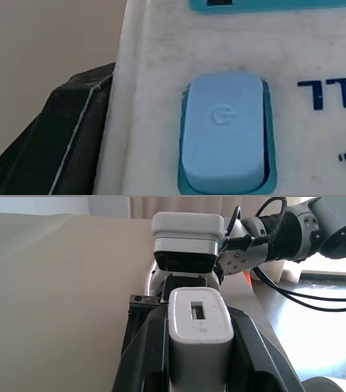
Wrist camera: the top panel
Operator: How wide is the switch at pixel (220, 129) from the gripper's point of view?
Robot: 0.4 inches
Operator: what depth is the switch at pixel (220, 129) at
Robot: 2.7 inches
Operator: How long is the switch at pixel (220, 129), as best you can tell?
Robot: 0.7 inches
